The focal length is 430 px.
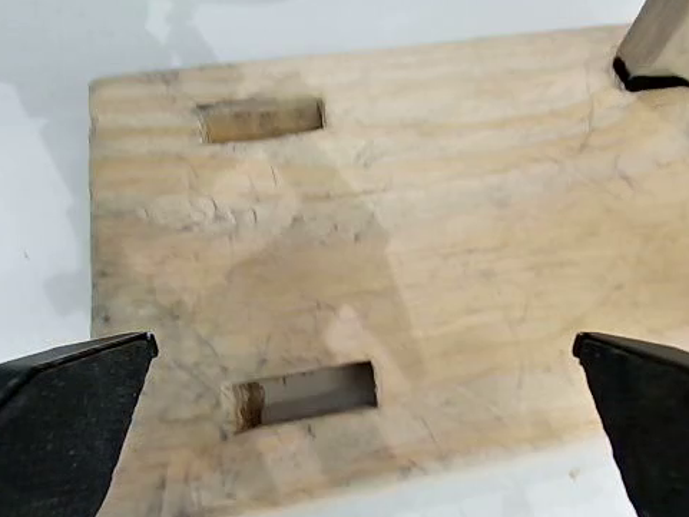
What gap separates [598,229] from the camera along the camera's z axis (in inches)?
5.33

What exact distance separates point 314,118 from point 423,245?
0.203ft

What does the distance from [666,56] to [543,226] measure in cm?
7.3

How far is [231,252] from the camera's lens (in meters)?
0.133

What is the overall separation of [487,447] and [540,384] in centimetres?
2.3

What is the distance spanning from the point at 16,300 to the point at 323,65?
133 millimetres

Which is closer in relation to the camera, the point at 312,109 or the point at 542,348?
the point at 542,348

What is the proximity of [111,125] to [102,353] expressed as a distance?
9.9 cm

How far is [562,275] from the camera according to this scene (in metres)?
0.128

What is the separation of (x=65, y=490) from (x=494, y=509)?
112 millimetres

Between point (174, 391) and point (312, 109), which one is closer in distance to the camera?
point (174, 391)

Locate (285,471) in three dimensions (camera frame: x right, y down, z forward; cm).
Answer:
(-1.5, 5.3, 10.4)

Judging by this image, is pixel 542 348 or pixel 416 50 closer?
pixel 542 348

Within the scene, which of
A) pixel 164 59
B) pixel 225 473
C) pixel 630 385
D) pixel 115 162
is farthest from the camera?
pixel 164 59

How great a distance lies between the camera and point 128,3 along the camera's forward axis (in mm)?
219

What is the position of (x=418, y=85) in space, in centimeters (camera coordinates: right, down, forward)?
(2.6, -6.0, 16.2)

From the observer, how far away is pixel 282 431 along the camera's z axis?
0.356 feet

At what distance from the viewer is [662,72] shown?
0.508 feet

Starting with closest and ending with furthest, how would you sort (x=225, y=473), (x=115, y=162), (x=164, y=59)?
(x=225, y=473) < (x=115, y=162) < (x=164, y=59)

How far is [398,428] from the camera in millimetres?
108

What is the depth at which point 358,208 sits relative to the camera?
0.459ft

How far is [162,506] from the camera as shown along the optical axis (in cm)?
10.1

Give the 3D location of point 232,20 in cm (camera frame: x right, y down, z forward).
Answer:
(-4.9, -10.5, 21.6)
